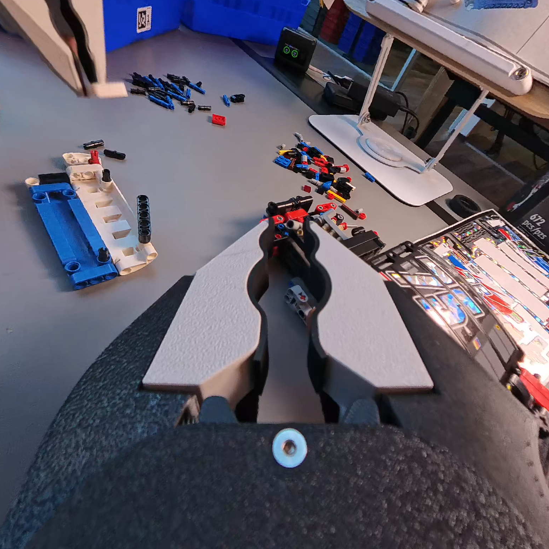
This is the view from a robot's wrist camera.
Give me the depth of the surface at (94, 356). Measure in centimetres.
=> That's 16.1 cm.
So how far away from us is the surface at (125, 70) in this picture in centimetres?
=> Its depth is about 35.2 cm.
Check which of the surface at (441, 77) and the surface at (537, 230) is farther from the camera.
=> The surface at (441, 77) is deeper.
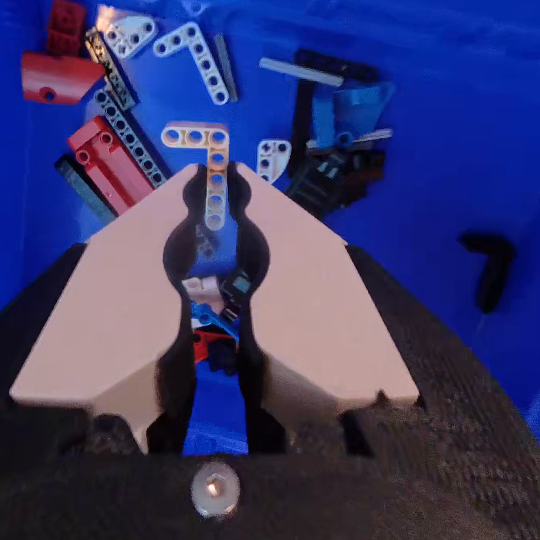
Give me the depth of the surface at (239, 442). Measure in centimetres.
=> That's 22.2 cm.
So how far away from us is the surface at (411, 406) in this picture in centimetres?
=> Its depth is about 7.1 cm.
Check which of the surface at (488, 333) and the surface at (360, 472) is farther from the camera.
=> The surface at (488, 333) is deeper.
